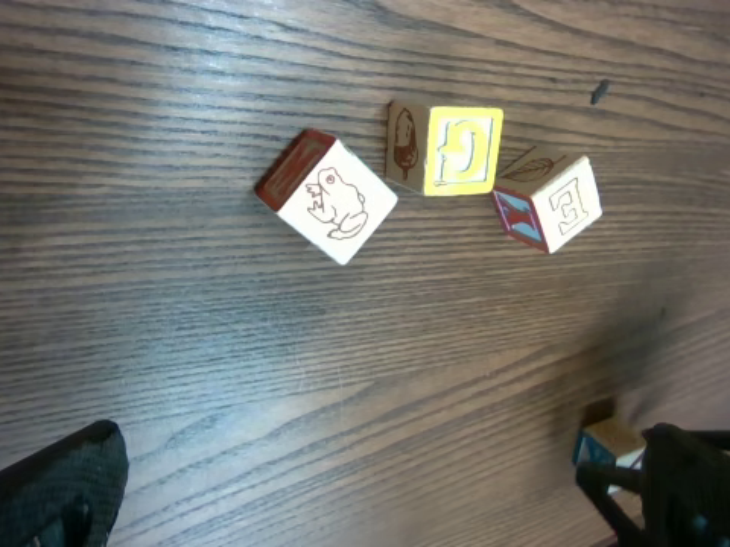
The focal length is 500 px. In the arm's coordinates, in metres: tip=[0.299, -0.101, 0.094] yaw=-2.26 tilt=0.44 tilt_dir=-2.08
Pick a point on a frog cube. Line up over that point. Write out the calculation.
Frog cube: pixel (321, 189)
Going straight down, the gripper lands at: (253, 268)
Offset right in the image ~ 0.017 m
Offset up in the image ~ 0.035 m
Image right, in the arm's axes = (cos(yaw), sin(yaw)) = (cos(-2.26), sin(-2.26)) = (-0.636, -0.772)
Image up, in the arm's axes = (-sin(yaw), cos(yaw)) = (0.772, -0.636)
Move = offset right * image right + offset up * image up = 0.017 * (-0.636, -0.772) + 0.035 * (0.772, -0.636) = (0.016, -0.035) m
Target = tip + move = (0.299, -0.101) + (0.016, -0.035) = (0.315, -0.136) m
Length of the move = sqrt(0.016**2 + (-0.035)**2) = 0.038 m
Lined up to begin with (within 0.02 m)? 0.038 >= 0.02, so no
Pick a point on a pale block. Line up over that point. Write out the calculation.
Pale block: pixel (545, 192)
Going straight down, the gripper lands at: (253, 268)
Offset right in the image ~ 0.109 m
Offset up in the image ~ 0.025 m
Image right, in the arm's axes = (cos(yaw), sin(yaw)) = (cos(-2.26), sin(-2.26)) = (-0.636, -0.772)
Image up, in the arm's axes = (-sin(yaw), cos(yaw)) = (0.772, -0.636)
Move = offset right * image right + offset up * image up = 0.109 * (-0.636, -0.772) + 0.025 * (0.772, -0.636) = (-0.050, -0.100) m
Target = tip + move = (0.299, -0.101) + (-0.050, -0.100) = (0.249, -0.201) m
Length of the move = sqrt((-0.050)**2 + (-0.100)**2) = 0.112 m
Lined up to begin with (within 0.02 m)? 0.112 >= 0.02, so no
